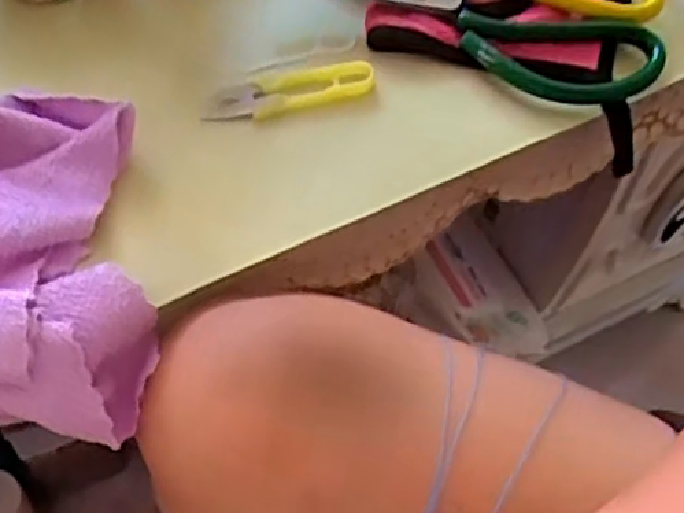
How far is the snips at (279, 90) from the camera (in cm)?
42.5
